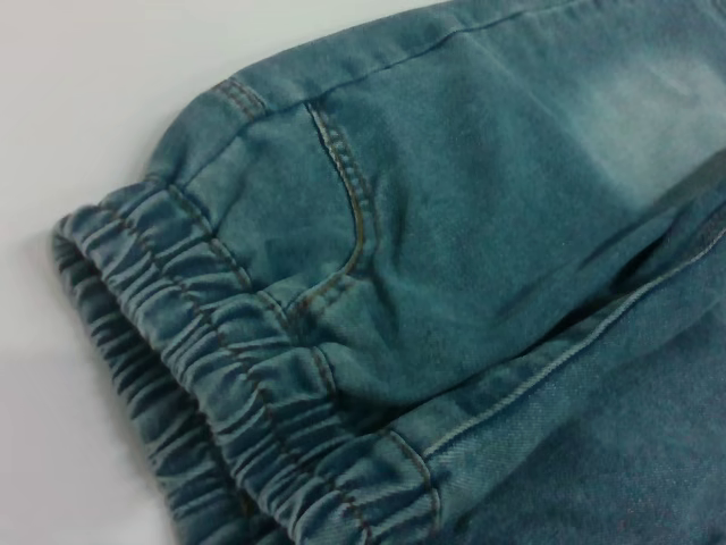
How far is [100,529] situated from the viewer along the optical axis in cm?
19.9

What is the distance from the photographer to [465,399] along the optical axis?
0.746 ft

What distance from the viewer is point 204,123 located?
10.33 inches

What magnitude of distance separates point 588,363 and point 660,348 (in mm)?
82

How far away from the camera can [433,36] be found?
0.345 meters

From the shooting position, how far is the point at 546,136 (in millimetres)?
342

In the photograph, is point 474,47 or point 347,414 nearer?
point 347,414

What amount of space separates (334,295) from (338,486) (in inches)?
2.65

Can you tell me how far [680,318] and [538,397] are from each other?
0.083m

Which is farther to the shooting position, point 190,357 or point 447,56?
point 447,56

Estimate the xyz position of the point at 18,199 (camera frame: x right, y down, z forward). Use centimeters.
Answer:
(-11.5, -2.6, 23.8)

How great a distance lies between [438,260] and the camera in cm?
27.8

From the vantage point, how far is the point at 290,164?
0.274 m

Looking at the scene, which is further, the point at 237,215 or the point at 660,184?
the point at 660,184

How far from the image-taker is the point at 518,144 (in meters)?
0.330

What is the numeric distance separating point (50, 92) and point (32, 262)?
0.073 meters

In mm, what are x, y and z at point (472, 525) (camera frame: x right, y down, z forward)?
(39, 84, 235)

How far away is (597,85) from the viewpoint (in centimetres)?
38.5

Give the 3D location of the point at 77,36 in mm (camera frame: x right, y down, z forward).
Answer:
(-111, -96, 280)

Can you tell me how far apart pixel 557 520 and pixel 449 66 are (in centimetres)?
21.2

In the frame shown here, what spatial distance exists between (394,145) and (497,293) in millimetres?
79
